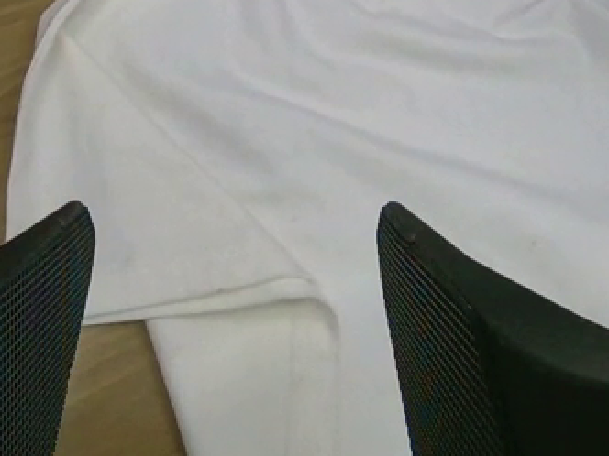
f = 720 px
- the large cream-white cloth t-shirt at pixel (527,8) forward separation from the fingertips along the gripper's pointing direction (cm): 24
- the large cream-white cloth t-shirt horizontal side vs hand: right
